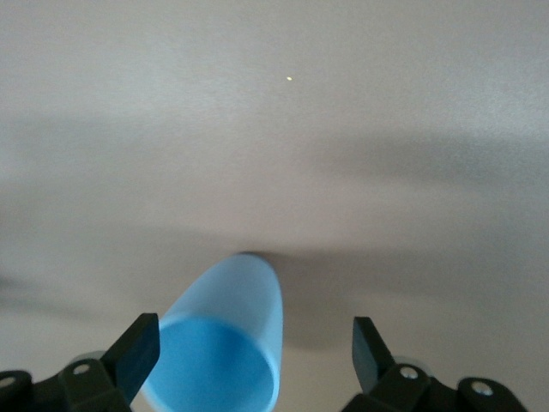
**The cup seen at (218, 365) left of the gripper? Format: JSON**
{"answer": true}

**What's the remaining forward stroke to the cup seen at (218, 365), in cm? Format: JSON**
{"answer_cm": 5.8}

